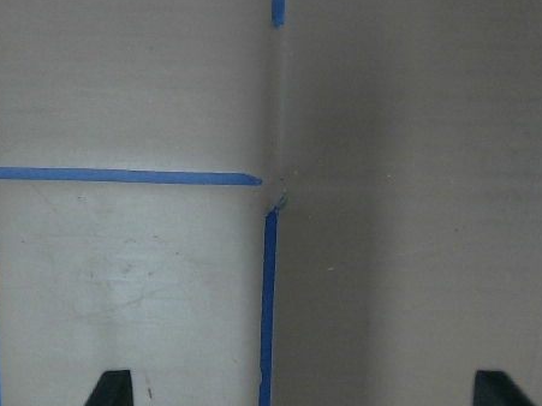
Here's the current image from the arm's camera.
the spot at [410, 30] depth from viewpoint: 43.2 centimeters.
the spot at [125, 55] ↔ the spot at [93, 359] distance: 25.8 centimeters.
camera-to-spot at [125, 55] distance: 42.6 centimeters.
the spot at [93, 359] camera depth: 48.2 centimeters.
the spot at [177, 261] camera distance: 46.5 centimeters.
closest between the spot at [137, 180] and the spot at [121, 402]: The spot at [121, 402].
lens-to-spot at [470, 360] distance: 50.1 centimeters.
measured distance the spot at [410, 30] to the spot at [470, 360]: 28.8 centimeters.
